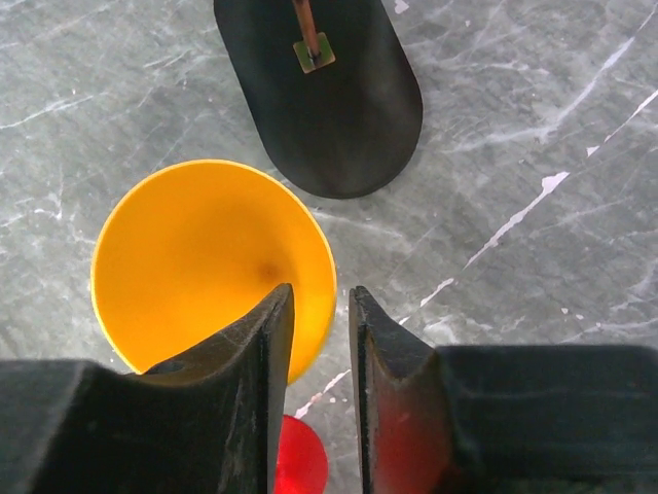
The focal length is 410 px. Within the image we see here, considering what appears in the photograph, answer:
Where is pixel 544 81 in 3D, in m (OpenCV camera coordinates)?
(0.154, -0.120, 0.297)

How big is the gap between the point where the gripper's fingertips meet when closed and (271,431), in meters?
0.062

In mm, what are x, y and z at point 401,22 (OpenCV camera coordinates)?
(50, -172, 311)

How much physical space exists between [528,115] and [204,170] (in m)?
0.244

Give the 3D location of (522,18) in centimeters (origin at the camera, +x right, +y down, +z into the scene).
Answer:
(14.1, -17.1, 30.2)

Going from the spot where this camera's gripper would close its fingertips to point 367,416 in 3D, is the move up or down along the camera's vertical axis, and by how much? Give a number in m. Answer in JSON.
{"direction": "down", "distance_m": 0.022}

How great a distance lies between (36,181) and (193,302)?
230 mm

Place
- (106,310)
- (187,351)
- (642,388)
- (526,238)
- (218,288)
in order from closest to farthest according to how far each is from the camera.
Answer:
(642,388) → (187,351) → (106,310) → (218,288) → (526,238)

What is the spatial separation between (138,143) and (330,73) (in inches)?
6.46

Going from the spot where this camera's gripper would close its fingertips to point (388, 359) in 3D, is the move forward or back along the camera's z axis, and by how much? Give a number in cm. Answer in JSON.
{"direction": "back", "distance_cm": 7.2}

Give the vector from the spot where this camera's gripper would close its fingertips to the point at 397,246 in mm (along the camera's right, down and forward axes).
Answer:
(47, -15, 147)

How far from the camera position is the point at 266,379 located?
0.088 metres

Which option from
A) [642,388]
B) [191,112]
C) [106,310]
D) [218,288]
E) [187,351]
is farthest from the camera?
[191,112]

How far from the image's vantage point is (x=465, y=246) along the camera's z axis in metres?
0.292

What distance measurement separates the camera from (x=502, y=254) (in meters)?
0.289

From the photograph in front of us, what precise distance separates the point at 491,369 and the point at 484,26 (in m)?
0.337

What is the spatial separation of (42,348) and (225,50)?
278mm

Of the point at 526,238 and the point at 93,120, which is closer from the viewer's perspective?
the point at 526,238

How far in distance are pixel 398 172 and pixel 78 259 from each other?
26.0cm

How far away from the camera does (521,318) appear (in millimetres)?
284

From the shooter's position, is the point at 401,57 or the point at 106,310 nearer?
the point at 106,310

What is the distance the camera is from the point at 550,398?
33 mm

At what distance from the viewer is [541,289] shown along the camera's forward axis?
284mm

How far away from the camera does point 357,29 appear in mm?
294

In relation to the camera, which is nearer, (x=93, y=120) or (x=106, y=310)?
(x=106, y=310)

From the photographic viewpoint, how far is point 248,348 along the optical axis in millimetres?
85

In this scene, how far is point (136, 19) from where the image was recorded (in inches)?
13.12
